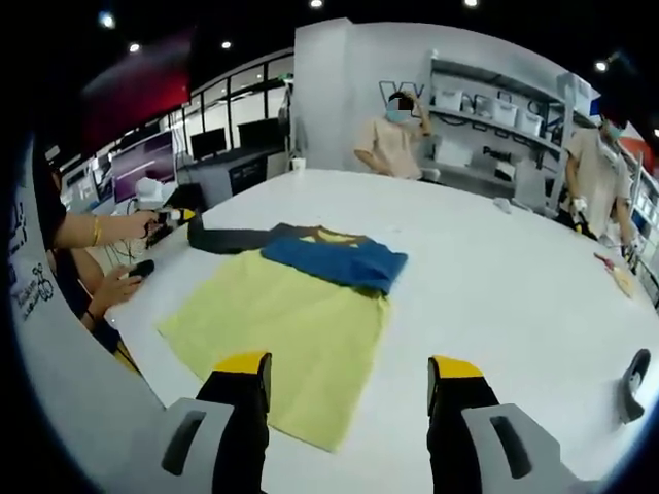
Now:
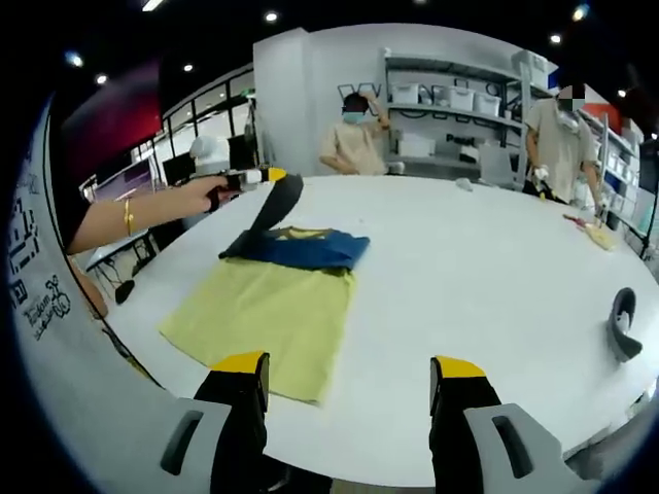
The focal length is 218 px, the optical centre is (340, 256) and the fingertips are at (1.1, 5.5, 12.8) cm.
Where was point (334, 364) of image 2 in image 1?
[356, 404]
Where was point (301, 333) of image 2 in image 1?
[322, 362]
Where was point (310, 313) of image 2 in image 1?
[335, 340]
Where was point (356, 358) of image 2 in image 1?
[383, 402]
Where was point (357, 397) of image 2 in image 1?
[379, 446]
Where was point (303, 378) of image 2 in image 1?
[321, 417]
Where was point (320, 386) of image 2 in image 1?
[339, 429]
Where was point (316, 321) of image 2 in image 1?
[341, 349]
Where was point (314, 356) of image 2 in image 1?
[335, 392]
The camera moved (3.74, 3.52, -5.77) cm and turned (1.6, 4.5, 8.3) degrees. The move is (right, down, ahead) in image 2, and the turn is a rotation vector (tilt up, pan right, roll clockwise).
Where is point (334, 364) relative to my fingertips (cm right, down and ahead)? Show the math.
Match in image 1: (356, 404)
Lens distortion: too large to triangulate
Estimated depth ≈ 27.1 cm
Right of the camera ≈ -0.9 cm
Down from the camera ≈ 14.8 cm
Offset = (right, down, depth) - fingertips = (-0.9, 14.8, 27.1) - (1.1, 5.5, 12.8) = (-2.0, 9.3, 14.3) cm
Between the fingers? no
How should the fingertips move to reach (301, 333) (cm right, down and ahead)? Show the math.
Match in image 1: (322, 362)
Lens distortion: too large to triangulate
Estimated depth ≈ 31.7 cm
Right of the camera ≈ -6.1 cm
Down from the camera ≈ 11.9 cm
Offset = (right, down, depth) - fingertips = (-6.1, 11.9, 31.7) - (1.1, 5.5, 12.8) = (-7.2, 6.4, 18.9) cm
Between the fingers? no
